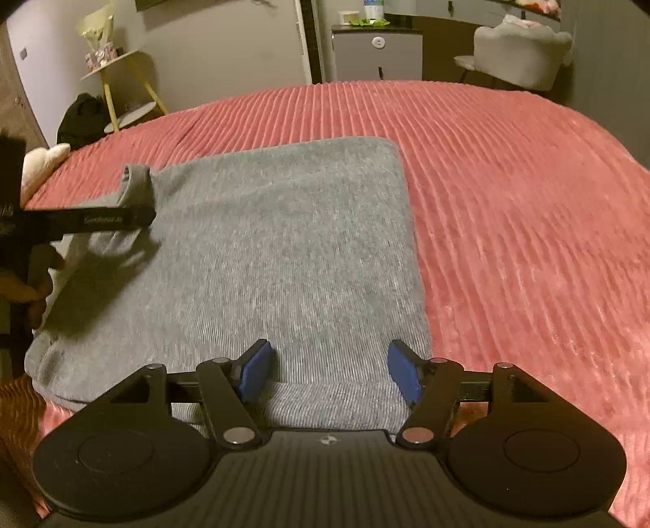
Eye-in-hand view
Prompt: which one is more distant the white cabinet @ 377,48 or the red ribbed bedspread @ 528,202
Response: The white cabinet.

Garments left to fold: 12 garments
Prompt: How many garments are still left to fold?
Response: There are 12 garments left to fold.

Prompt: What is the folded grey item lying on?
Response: The pinkish-red bedspread

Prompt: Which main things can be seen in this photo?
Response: A bed with a cover, a folded grey cloth, a black gripper, a small side table, a chair and some cabinets are in view.

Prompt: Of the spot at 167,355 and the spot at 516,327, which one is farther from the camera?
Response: The spot at 516,327.

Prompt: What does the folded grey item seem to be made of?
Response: It seems to be made of soft knitted fabric.

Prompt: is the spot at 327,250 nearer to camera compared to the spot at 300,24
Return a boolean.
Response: True

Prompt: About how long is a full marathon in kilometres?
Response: About 42 kilometres

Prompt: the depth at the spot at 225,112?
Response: 49 cm.

